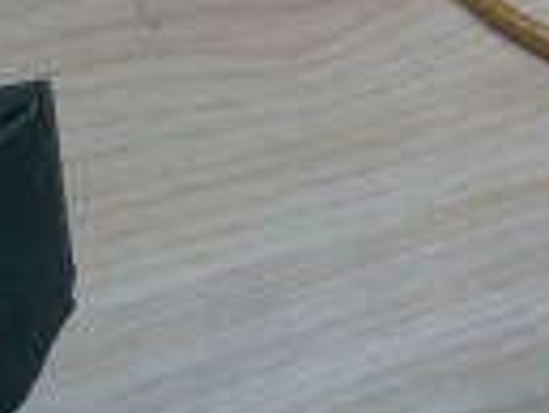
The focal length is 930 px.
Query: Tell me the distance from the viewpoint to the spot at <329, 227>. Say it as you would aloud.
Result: Sixteen centimetres.
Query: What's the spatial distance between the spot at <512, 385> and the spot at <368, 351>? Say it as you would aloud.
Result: Two centimetres.
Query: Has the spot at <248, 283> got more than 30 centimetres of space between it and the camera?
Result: No.
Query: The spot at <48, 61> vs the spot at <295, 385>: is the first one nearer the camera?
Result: No.
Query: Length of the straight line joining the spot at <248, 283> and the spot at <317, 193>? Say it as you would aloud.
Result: Two centimetres.
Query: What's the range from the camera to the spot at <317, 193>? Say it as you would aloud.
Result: Sixteen centimetres.
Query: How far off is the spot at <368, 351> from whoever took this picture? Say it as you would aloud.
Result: Fourteen centimetres.
